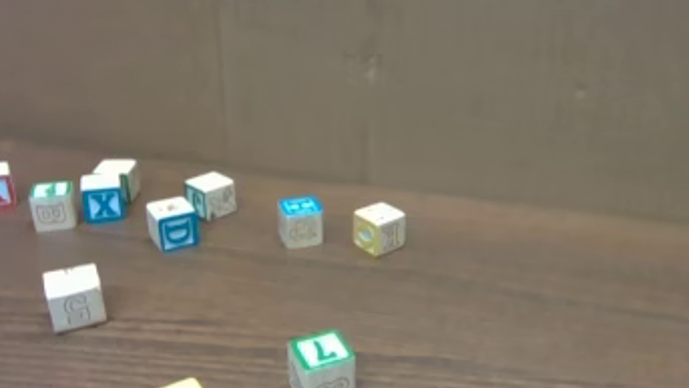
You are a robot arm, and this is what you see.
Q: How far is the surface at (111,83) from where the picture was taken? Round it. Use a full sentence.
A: As far as I can tell, the surface at (111,83) is 71 centimetres from the camera.
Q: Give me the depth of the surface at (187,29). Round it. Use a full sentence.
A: The surface at (187,29) appears at a camera distance of 65 centimetres.
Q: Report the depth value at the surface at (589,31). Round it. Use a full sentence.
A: The surface at (589,31) appears at a camera distance of 53 centimetres.
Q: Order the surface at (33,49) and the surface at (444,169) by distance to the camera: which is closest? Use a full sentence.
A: Of the surface at (444,169) and the surface at (33,49), the one nearer the lens is the surface at (444,169).
